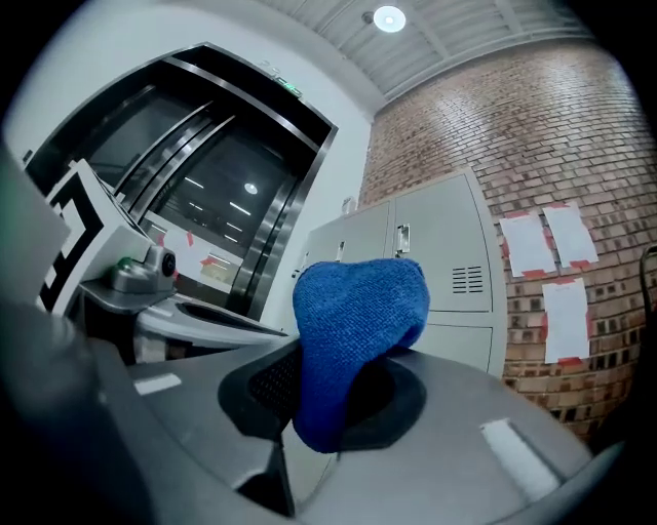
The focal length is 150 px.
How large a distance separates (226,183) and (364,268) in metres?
1.24

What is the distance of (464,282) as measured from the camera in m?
0.28

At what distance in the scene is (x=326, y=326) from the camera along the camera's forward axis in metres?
0.07

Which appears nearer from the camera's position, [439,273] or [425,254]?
[439,273]

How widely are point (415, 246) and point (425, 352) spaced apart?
0.28m

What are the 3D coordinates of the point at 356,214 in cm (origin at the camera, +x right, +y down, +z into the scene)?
(13.3, -21.5, 70.7)

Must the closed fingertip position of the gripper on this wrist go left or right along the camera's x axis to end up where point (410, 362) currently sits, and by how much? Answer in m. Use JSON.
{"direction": "right", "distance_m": 0.045}

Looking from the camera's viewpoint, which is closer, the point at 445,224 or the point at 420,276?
the point at 420,276

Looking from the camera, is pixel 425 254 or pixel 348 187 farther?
pixel 348 187

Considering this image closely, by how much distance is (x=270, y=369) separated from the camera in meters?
0.06

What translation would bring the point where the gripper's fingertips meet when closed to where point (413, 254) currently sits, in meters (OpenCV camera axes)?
(0.250, -0.069, 0.306)

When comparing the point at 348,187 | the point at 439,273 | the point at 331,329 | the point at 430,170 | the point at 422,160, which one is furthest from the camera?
the point at 348,187

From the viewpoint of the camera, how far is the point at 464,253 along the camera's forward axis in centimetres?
30.2

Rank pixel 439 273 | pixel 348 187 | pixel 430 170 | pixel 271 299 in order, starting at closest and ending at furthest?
pixel 439 273
pixel 271 299
pixel 430 170
pixel 348 187

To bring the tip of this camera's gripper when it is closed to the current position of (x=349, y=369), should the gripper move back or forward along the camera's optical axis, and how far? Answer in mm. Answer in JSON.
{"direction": "back", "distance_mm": 41}

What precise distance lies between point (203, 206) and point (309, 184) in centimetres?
76.3

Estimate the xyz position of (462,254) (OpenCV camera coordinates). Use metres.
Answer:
(0.322, -0.014, 0.305)

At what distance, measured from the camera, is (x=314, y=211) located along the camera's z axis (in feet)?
3.66

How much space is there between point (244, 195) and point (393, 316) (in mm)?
1231

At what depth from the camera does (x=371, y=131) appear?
2.16m

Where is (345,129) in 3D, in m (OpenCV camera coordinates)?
(0.222, -1.702, 1.661)

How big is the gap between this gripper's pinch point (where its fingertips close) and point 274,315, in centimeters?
81.4

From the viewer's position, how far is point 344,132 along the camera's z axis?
5.338 feet

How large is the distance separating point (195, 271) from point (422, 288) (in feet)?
3.54

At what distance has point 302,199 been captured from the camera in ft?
3.46

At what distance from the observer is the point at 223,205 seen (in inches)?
35.35
